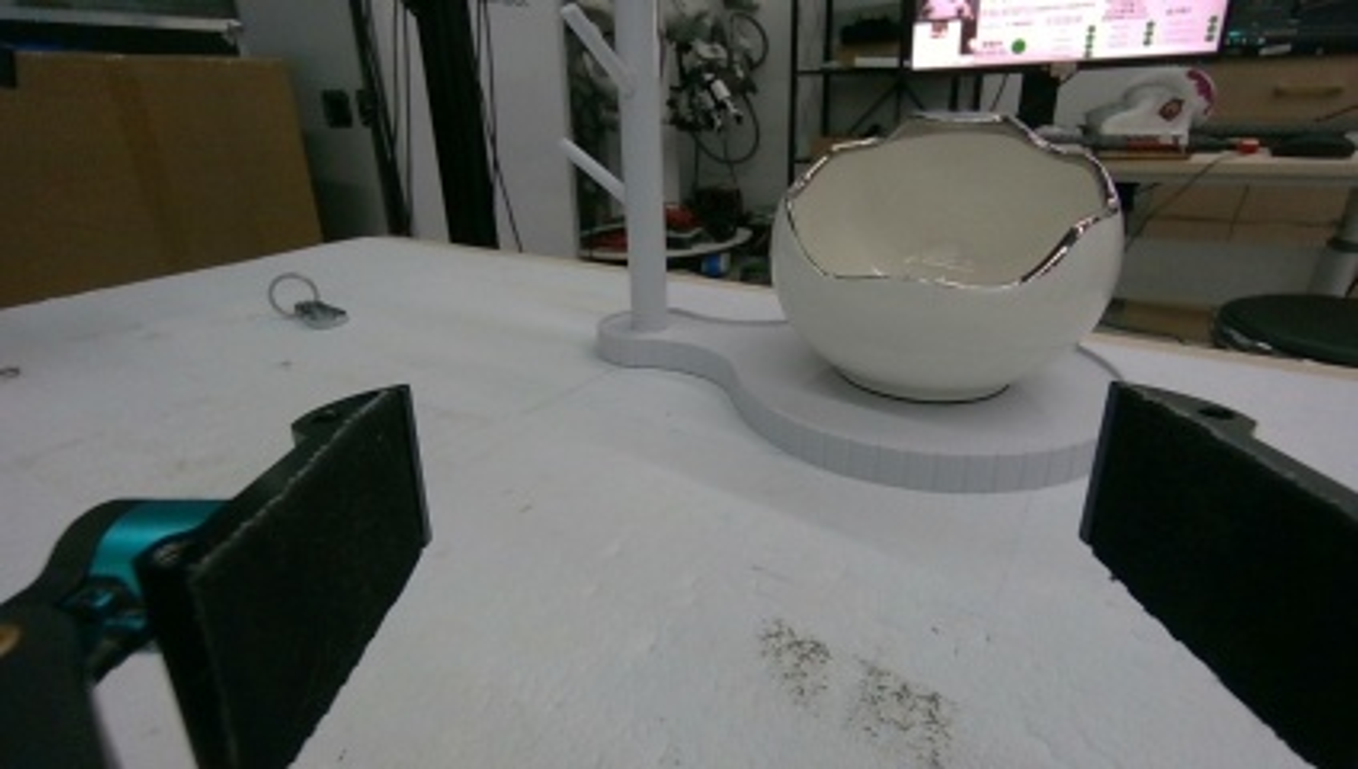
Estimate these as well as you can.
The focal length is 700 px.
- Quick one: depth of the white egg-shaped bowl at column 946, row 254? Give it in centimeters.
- ~31.6 cm
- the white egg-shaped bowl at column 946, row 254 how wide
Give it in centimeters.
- ~12.3 cm
